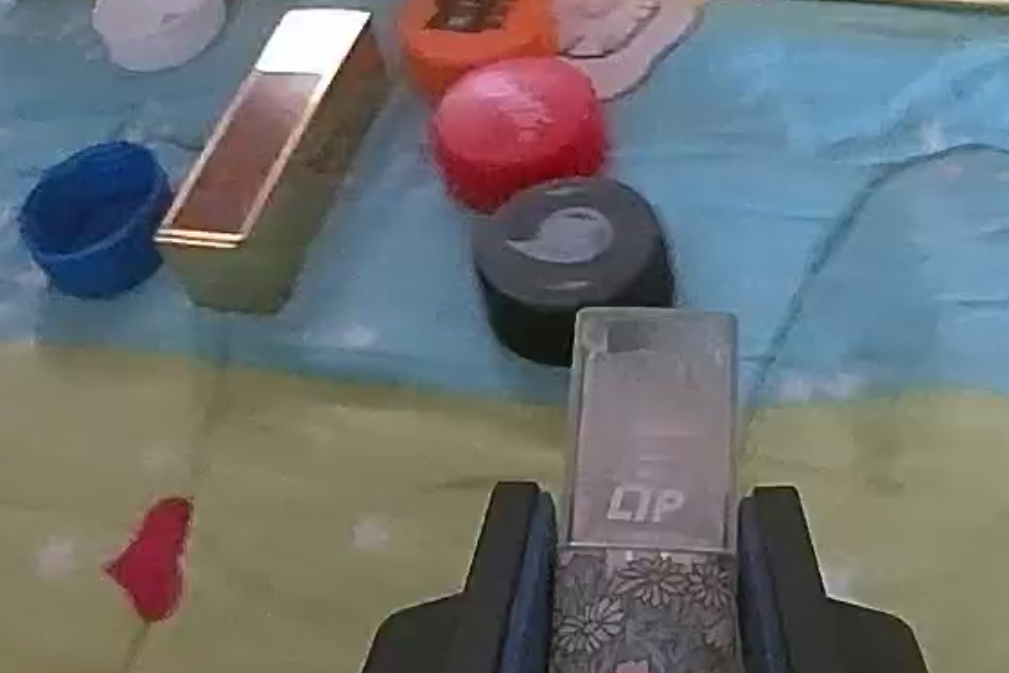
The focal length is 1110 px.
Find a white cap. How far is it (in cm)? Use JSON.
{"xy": [160, 8], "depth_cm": 22.6}
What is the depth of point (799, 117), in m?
0.195
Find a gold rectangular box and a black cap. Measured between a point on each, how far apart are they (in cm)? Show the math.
Gold rectangular box: pixel (250, 203), depth: about 17.2 cm
Black cap: pixel (570, 243), depth: about 16.6 cm
Gap in the image plane: about 5.3 cm
Depth gap = 17.2 - 16.6 = 0.6 cm
Distance = sqrt(gap in the image plane^2 + depth gap^2) = sqrt(5.3^2 + 0.6^2) = 5.3 cm
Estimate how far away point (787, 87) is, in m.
0.200
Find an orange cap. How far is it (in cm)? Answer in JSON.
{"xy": [480, 8], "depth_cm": 20.7}
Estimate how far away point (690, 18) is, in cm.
21.5
